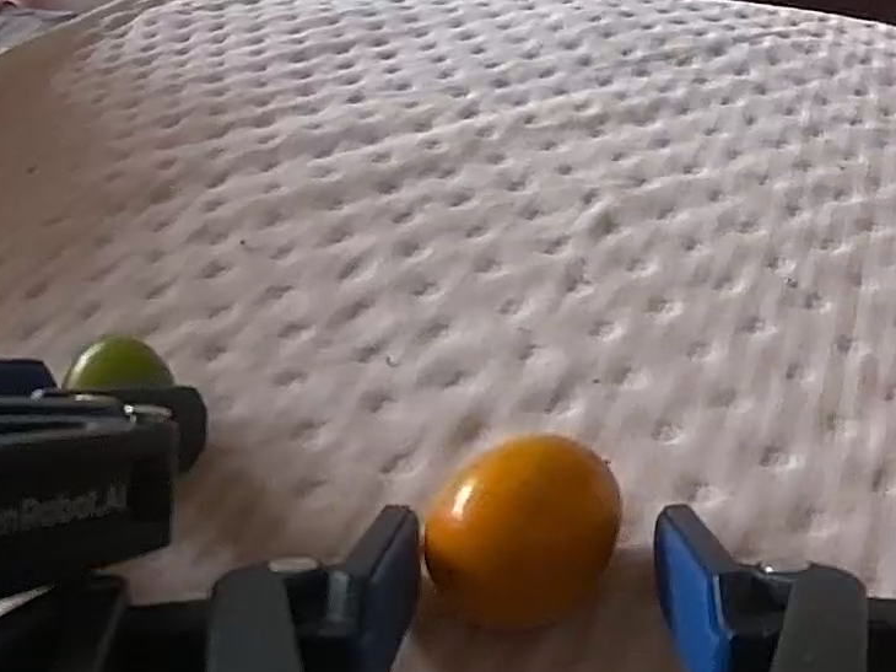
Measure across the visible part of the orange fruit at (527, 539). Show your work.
Real size ≈ 3.2 cm
Endpoints: (484, 452), (565, 615)
Apparent size = √((565 − 484)² + (615 − 452)²) = 182 px
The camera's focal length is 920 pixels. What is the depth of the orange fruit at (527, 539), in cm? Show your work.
Distance = focal length × real size ÷ apparent size = 920 × 3.2 ÷ 182 = 16.2 cm
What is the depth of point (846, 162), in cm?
30.5
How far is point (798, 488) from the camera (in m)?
0.19
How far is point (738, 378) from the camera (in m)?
0.22
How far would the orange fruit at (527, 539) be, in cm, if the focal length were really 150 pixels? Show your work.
Distance = focal length × real size ÷ apparent size = 150 × 3.2 ÷ 182 = 2.6 cm
